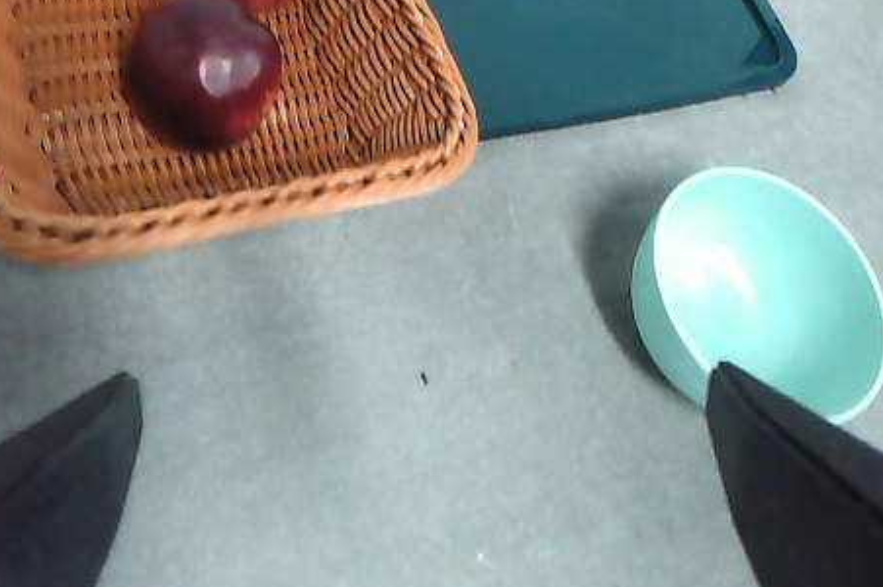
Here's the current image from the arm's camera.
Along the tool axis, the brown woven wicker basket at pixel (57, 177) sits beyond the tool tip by twenty-three centimetres.
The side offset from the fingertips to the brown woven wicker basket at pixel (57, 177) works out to fifteen centimetres to the left.
